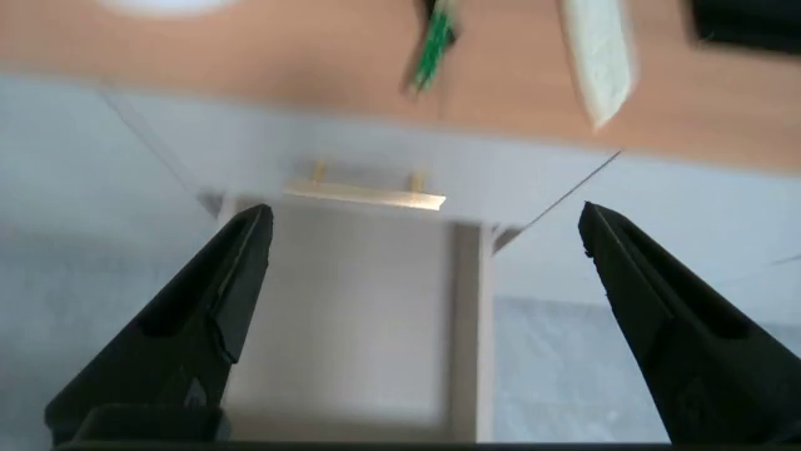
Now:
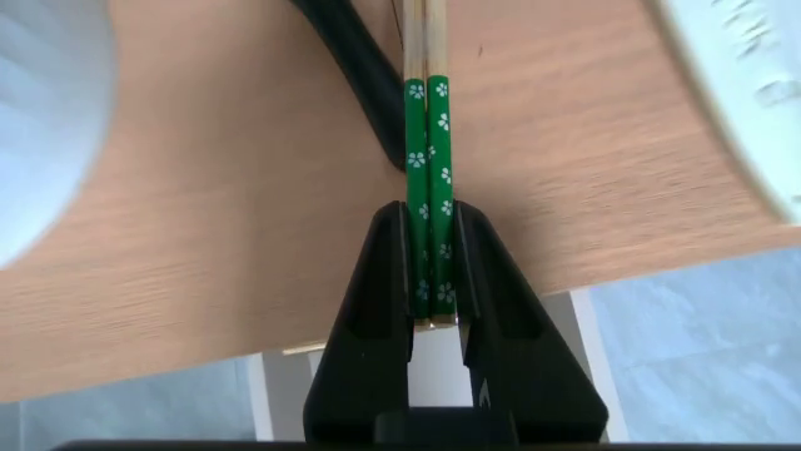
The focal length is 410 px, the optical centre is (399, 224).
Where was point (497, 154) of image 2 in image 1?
[474, 77]
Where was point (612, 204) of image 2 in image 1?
[528, 122]
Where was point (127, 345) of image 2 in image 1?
[209, 99]
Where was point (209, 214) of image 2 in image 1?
[292, 48]
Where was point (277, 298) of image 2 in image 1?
[321, 105]
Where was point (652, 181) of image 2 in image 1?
[551, 117]
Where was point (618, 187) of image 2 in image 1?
[533, 115]
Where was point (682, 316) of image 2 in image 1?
[554, 369]
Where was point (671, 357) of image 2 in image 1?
[536, 401]
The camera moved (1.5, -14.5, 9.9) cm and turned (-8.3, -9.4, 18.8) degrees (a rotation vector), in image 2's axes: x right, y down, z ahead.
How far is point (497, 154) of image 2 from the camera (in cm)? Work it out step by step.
In image 1: (474, 77)
Lens distortion: small
With the camera's turn undone = (474, 77) rotated by (8.3, 9.4, -18.8) degrees = (485, -31)
Parallax in y = -31 - 154 = -185 px
Pixels from centre = -31 - 224 = -255 px
Depth = (focal length * move down - pixels from centre * move ahead) / parallax = (410 * (-14.5) - (-255) * 9.9) / (-185) = (-5945 - (-2524.5)) / (-185) = -3420.5 / (-185) = 18.5 cm
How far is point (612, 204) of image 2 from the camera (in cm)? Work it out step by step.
In image 1: (528, 122)
Lens distortion: small
With the camera's turn undone = (528, 122) rotated by (8.3, 9.4, -18.8) degrees = (559, -5)
Parallax in y = -5 - 204 = -209 px
Pixels from centre = -5 - 224 = -229 px
Depth = (focal length * move down - pixels from centre * move ahead) / parallax = (410 * (-14.5) - (-229) * 9.9) / (-209) = (-5945 - (-2267.1)) / (-209) = -3677.9 / (-209) = 17.6 cm
